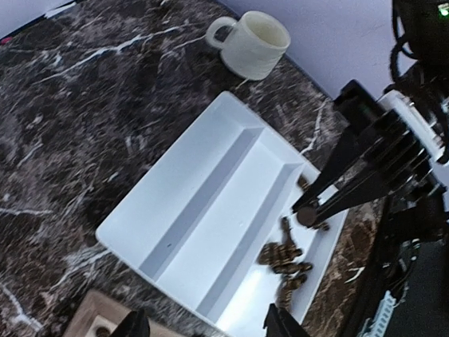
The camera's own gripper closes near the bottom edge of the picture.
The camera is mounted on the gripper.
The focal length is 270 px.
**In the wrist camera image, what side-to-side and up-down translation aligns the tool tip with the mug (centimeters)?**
right: 8.3 centimeters, up: 12.4 centimeters

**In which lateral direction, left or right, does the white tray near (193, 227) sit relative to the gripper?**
left

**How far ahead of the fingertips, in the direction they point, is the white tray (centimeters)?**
21.5 centimeters

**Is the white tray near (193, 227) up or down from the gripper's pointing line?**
down

